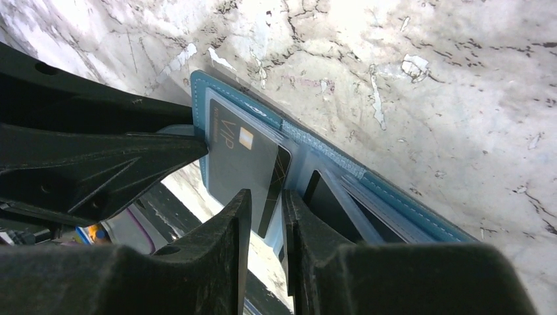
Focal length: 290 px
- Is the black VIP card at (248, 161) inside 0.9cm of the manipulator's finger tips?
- No.
